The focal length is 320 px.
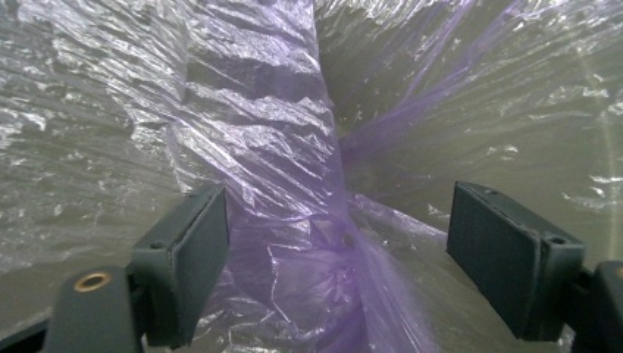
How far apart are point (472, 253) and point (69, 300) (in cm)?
9.1

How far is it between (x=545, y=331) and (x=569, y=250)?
0.02 metres

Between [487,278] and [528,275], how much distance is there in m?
0.01

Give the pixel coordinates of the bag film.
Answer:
(279, 147)

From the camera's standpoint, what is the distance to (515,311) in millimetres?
71

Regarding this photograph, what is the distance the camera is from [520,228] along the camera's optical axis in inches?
2.73

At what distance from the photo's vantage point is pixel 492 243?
0.08m

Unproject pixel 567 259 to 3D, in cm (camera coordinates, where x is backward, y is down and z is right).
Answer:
(-6.3, 1.6, 5.1)

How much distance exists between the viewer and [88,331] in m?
0.05

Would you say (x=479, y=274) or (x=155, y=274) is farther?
(x=479, y=274)

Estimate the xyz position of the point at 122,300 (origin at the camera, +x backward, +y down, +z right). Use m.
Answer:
(-0.054, 0.021, -0.032)

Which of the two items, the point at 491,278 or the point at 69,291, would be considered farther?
the point at 491,278

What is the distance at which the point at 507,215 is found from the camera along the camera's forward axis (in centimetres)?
7.5

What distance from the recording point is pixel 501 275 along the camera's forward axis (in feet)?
0.25

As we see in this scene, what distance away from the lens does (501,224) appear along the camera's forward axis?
0.07 metres

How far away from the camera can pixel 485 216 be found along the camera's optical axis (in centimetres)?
8.1
